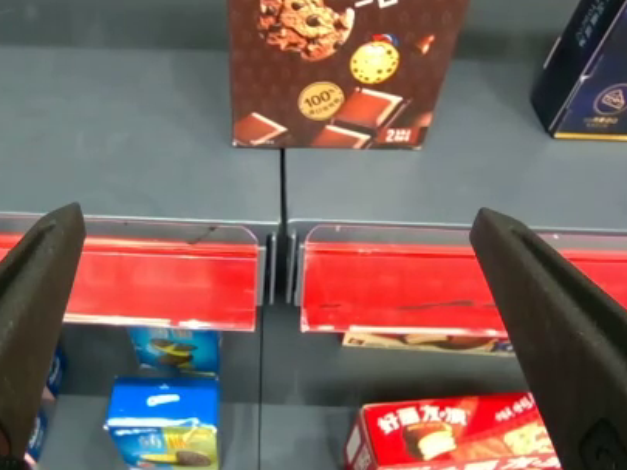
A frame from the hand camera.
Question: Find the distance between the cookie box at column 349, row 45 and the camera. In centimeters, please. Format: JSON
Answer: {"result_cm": 22}

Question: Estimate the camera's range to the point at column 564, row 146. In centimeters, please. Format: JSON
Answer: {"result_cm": 27}

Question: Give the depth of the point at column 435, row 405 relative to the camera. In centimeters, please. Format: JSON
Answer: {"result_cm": 51}

